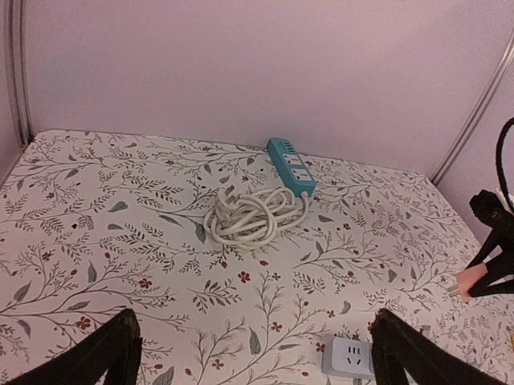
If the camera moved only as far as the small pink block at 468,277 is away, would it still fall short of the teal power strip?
yes
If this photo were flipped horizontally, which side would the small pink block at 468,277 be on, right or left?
left
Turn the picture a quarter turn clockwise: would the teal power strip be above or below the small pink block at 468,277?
above
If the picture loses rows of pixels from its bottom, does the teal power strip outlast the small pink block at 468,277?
yes
